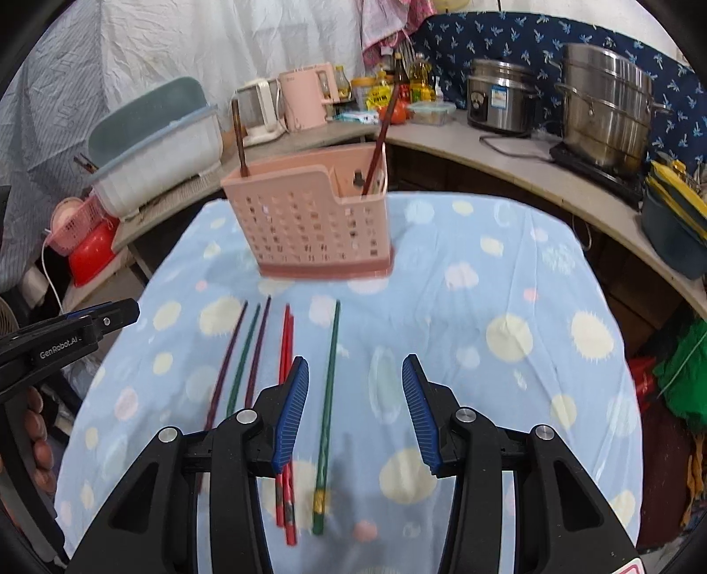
Query: How far is the spot at [231, 275] from where the picture was taken (cm)? Return JSON.
Result: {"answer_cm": 37.7}
Query: Need depth of the spot at [180, 421] from the camera. (in cm) Return JSON.
Result: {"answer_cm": 22.6}
Query: Out of the spot at [559, 368] and the spot at [224, 211], which one is the farther away? Return JSON.
Result: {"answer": "spot at [224, 211]"}
Query: Let me know the depth of the spot at [490, 413]. (in cm) Return JSON.
Result: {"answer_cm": 19.6}
Query: Quick one: depth of the spot at [366, 164] (cm)? Return JSON.
Result: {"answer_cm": 28.6}
Query: Estimate depth: the spot at [406, 219]. (in cm) Return JSON.
Result: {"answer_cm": 38.9}
